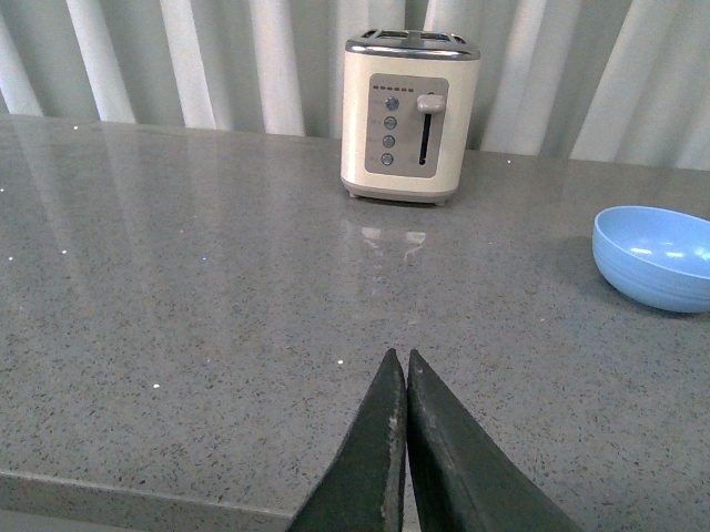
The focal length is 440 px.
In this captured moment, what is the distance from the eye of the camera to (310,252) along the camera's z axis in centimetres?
44.7

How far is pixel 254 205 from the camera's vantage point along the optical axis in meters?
0.54

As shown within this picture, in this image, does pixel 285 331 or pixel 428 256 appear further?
pixel 428 256

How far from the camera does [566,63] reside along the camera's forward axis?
69.4 centimetres

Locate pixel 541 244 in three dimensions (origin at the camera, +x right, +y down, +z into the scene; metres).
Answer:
(0.206, -0.031, 0.485)

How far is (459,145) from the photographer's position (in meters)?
0.51

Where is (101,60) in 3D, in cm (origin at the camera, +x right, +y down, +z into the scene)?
(-44.0, -36.9, 76.1)

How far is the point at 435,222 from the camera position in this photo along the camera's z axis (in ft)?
1.71

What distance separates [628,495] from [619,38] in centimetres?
67.4

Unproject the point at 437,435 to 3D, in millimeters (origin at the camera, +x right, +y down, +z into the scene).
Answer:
(13, 26, 72)

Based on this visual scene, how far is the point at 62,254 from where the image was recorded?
1.397 ft

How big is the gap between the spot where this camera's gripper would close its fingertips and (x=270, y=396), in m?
0.20

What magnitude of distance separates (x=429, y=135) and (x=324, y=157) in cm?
25.8

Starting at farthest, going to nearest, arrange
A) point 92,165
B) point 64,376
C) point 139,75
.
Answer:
1. point 139,75
2. point 92,165
3. point 64,376

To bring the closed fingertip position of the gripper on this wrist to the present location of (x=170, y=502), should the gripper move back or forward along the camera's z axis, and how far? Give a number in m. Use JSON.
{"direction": "forward", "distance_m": 0.128}

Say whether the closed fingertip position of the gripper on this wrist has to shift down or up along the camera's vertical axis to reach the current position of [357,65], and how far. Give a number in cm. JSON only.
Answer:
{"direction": "up", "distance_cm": 24.1}

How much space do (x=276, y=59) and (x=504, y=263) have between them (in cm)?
52.3

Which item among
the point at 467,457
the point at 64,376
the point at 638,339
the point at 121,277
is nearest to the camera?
the point at 467,457

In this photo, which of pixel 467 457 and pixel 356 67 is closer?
pixel 467 457

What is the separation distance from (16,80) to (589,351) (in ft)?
3.33

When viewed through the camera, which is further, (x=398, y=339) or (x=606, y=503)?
(x=398, y=339)

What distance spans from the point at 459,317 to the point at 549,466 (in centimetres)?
13.8

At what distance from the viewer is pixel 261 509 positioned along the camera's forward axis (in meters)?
0.23

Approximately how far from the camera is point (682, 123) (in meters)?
0.72

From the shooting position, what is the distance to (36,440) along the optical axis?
0.25 metres

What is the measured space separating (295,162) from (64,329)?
43.4 centimetres

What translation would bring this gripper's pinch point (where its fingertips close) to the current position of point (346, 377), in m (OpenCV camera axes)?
(-0.014, 0.051, 0.202)
